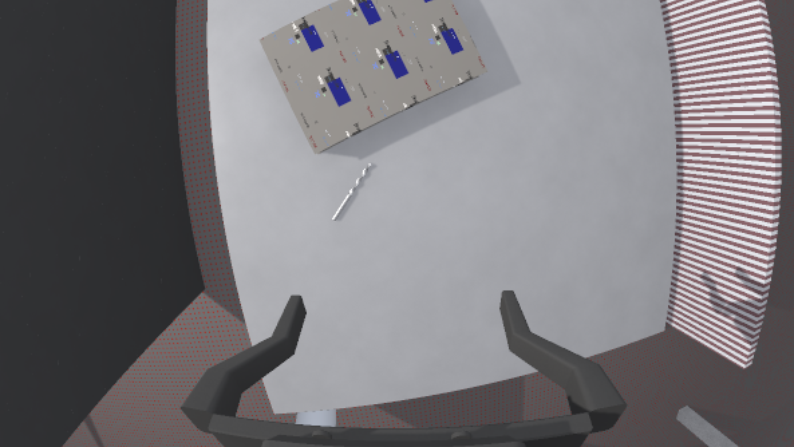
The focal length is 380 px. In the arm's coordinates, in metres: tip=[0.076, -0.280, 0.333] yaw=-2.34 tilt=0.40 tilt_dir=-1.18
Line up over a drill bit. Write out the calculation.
Drill bit: pixel (351, 192)
Spot straight below the gripper: (371, 203)
Error right in the picture ≈ -0.021 m
Error up in the picture ≈ 0.013 m
Picture right, in the arm's axes = (cos(yaw), sin(yaw)) = (cos(-2.34), sin(-2.34)) = (-0.696, -0.718)
Picture up, in the arm's axes = (-sin(yaw), cos(yaw)) = (0.718, -0.696)
Move = error right × picture right + error up × picture up = -0.021 × (-0.696, -0.718) + 0.013 × (0.718, -0.696) = (0.024, 0.006) m
New position = tip + move = (0.076, -0.280) + (0.024, 0.006) = (0.100, -0.274) m
Length of the move = √(0.024² + 0.006²) = 0.025 m
Already lined up (within 0.02 m)? 0.025 ≥ 0.02, so no
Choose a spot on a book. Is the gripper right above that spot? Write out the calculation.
Book: pixel (371, 58)
Spot straight below the gripper: (371, 203)
Error right in the picture ≈ 0.004 m
Error up in the picture ≈ 0.153 m
Picture right, in the arm's axes = (cos(yaw), sin(yaw)) = (cos(-2.34), sin(-2.34)) = (-0.696, -0.718)
Picture up, in the arm's axes = (-sin(yaw), cos(yaw)) = (0.718, -0.696)
Move = error right × picture right + error up × picture up = 0.004 × (-0.696, -0.718) + 0.153 × (0.718, -0.696) = (0.107, -0.109) m
New position = tip + move = (0.076, -0.280) + (0.107, -0.109) = (0.183, -0.389) m
Length of the move = √(0.107² + (-0.109)²) = 0.153 m
Lined up (within 0.02 m)? 0.153 ≥ 0.02, so no
